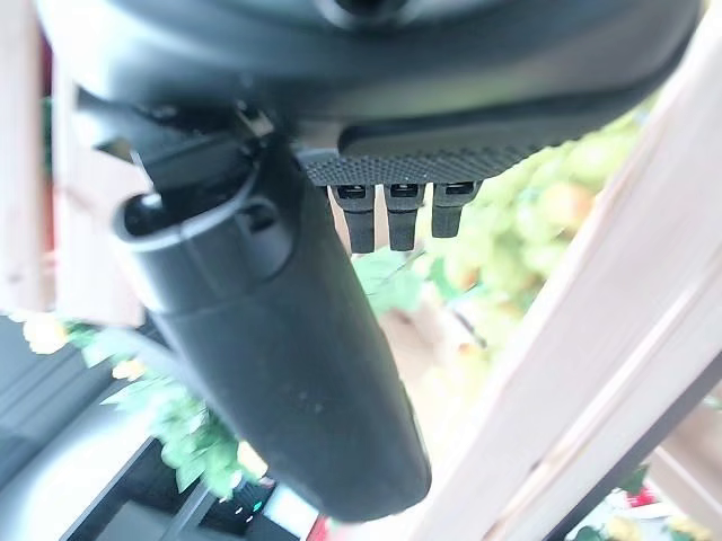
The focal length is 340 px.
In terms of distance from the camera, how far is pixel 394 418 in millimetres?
87

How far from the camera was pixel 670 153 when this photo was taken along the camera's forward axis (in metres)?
0.099

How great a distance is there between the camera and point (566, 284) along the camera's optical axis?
0.114 metres

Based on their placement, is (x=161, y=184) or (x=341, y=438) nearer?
(x=161, y=184)

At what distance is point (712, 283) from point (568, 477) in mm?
111

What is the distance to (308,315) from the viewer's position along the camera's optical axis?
0.203ft

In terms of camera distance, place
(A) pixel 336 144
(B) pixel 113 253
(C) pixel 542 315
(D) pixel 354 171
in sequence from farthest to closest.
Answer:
1. (B) pixel 113 253
2. (C) pixel 542 315
3. (D) pixel 354 171
4. (A) pixel 336 144

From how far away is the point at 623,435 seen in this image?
163 mm

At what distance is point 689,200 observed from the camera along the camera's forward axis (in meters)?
0.109

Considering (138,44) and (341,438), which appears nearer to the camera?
(138,44)

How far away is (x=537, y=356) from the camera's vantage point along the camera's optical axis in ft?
0.414

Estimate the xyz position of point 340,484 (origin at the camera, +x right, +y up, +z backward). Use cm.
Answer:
(-0.5, -5.2, -8.7)

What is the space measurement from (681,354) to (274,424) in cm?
17.1

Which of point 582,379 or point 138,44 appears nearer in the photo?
point 138,44

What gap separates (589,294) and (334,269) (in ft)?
0.329

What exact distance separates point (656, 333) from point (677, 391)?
0.158 ft

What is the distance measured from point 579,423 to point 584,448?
0.070ft

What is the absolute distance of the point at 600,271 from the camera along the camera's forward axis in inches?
4.51

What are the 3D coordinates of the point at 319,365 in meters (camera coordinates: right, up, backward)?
(-0.008, -0.017, -0.067)

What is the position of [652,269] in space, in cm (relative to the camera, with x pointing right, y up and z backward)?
(10.3, 0.4, -11.9)

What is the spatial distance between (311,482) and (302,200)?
0.068m

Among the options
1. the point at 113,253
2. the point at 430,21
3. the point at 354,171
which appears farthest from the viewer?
the point at 113,253

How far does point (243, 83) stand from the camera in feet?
0.141
